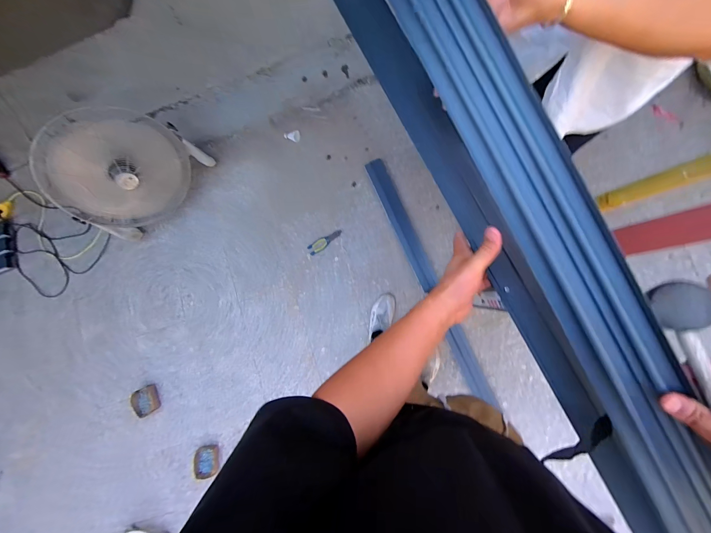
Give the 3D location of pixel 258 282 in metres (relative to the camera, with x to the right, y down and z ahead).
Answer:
(-0.495, 0.081, 1.513)

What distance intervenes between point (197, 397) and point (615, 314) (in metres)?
1.65

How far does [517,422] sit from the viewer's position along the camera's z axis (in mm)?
1335

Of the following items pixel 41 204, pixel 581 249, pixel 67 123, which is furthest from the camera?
pixel 41 204

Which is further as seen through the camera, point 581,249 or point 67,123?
point 67,123

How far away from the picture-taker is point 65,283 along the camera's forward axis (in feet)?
4.92

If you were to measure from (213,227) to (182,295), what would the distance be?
38.3 cm

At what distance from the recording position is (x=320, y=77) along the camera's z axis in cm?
157.5

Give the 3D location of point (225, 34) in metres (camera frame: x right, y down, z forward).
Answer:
(-0.828, -1.468, 1.893)

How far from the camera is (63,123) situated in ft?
3.79

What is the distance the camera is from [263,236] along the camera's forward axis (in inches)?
60.51

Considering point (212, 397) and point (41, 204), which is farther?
point (41, 204)

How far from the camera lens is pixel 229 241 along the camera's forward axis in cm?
156.2

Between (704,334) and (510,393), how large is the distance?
0.93 meters

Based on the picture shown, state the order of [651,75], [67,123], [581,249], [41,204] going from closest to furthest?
1. [581,249]
2. [651,75]
3. [67,123]
4. [41,204]

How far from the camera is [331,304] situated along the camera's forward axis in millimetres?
1474

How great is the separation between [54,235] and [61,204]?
0.58 m

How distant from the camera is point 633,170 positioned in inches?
56.79

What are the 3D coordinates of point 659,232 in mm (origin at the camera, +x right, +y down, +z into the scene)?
(1331, -147, 1311)

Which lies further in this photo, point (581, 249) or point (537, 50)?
point (537, 50)

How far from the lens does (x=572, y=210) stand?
363 mm

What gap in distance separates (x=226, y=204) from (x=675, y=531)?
1.76 meters

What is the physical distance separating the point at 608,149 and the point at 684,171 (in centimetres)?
85.1
